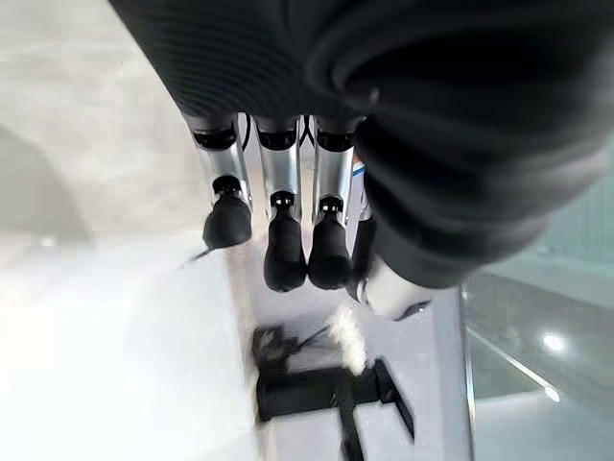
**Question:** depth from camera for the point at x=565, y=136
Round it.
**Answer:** About 0.04 m.

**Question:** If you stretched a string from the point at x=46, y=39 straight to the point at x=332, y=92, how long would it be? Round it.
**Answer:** About 0.17 m.

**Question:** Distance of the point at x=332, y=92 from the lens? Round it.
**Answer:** About 0.07 m.

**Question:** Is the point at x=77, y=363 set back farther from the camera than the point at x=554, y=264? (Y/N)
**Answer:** N.

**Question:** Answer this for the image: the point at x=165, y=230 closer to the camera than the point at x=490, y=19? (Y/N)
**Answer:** N.

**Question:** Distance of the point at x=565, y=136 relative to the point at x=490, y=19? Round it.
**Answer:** About 0.02 m.

